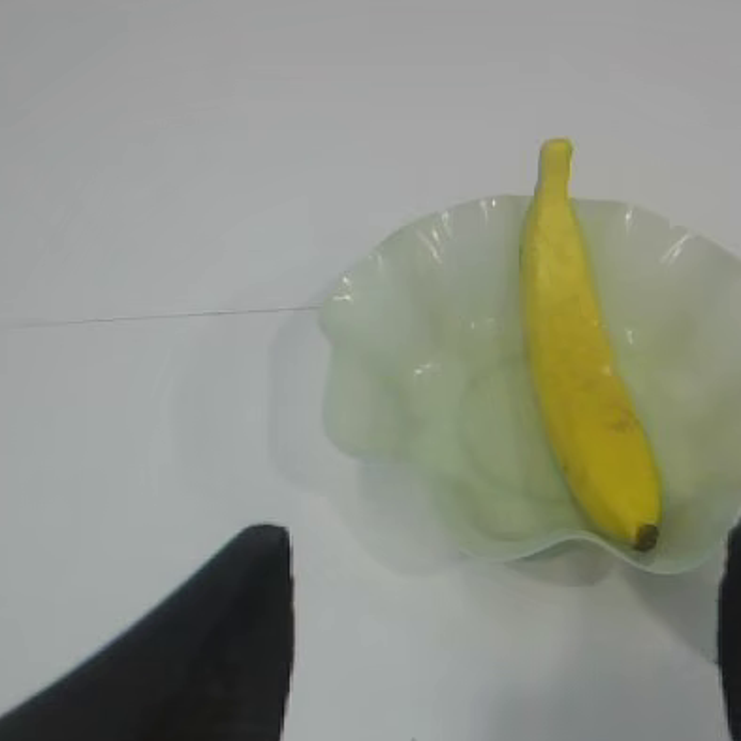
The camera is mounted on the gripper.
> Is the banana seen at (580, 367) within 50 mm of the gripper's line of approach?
No
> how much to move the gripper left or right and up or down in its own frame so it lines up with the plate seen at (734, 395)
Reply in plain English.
To center the plate seen at (734, 395) on the tool axis, the gripper moves 109 mm right and 103 mm down.
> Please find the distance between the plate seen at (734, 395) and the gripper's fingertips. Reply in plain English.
The plate seen at (734, 395) is located 326 mm from the end effector's fingertips.
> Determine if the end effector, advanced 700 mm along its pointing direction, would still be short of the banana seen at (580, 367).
No
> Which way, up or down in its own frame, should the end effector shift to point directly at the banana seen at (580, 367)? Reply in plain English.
To aim directly at the banana seen at (580, 367), the end effector must shift, in its own frame, down.
